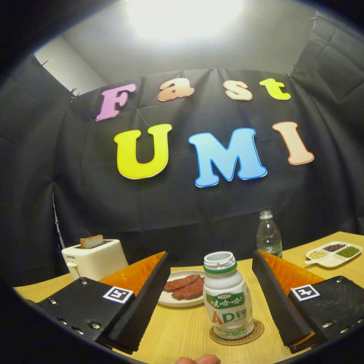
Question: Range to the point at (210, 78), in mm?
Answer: From the viewpoint of this photo, the point at (210, 78) is 881 mm away.

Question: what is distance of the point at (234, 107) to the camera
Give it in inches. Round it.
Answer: The distance between the lens and the point at (234, 107) is 31 in.

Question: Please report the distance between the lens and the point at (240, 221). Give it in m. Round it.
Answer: The estimated depth of the point at (240, 221) from the camera is 0.65 m.

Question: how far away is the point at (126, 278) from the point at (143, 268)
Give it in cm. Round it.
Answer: Between the point at (143, 268) and the point at (126, 278), the distance is 2 cm.

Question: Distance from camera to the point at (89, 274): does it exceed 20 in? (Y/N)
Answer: N

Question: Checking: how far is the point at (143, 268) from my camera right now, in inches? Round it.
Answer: The point at (143, 268) sits 4 in from the camera.

